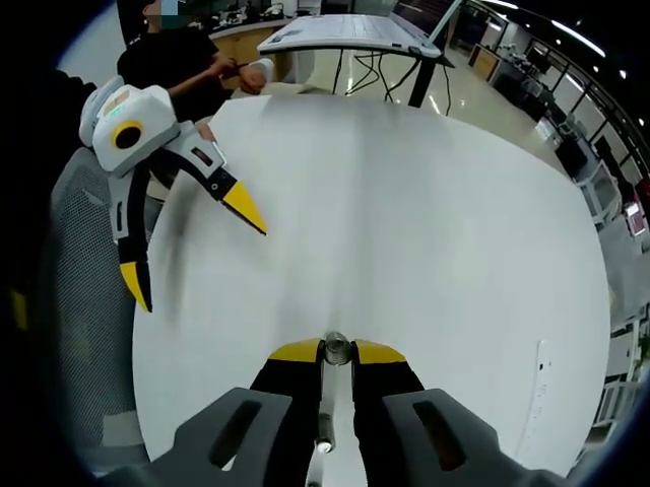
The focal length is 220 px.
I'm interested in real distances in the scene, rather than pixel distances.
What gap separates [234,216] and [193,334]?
0.144 m

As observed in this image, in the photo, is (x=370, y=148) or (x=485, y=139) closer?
(x=370, y=148)

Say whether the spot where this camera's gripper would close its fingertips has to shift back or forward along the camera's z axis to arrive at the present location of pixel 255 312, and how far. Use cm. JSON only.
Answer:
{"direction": "forward", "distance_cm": 7.2}

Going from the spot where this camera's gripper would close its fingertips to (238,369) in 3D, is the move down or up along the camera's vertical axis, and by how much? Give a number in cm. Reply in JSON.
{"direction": "down", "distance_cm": 5.9}

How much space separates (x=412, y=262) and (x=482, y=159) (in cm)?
27.8

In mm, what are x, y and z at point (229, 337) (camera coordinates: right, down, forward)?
(-105, 90, 186)

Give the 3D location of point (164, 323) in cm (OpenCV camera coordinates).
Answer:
(-19.7, 8.7, 18.1)

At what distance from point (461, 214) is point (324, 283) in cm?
20.6

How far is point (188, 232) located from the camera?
224 millimetres

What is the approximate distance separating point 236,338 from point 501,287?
32.4cm

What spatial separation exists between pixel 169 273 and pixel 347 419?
257 mm

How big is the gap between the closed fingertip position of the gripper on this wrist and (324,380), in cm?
8.3

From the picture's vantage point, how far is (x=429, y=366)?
18.4 cm

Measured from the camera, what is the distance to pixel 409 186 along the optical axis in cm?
26.5

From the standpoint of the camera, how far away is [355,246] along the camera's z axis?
229 millimetres

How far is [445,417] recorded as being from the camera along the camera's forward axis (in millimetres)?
42

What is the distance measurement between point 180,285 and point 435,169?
37.5cm

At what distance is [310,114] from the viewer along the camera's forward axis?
0.314 m

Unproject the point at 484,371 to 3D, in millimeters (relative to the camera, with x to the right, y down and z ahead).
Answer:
(183, 150, 179)

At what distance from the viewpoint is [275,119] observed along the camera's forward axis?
1.006ft

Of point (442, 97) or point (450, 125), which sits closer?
point (450, 125)

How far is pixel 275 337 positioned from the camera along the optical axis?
0.623ft

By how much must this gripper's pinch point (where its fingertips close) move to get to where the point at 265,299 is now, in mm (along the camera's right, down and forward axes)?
(-72, -10, 78)

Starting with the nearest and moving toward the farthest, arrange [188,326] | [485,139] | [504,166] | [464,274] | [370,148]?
[188,326], [464,274], [370,148], [504,166], [485,139]

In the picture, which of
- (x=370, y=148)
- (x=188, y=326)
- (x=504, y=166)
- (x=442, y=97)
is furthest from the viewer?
(x=442, y=97)

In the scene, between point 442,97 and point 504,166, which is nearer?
point 504,166

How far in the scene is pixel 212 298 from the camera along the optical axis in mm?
199
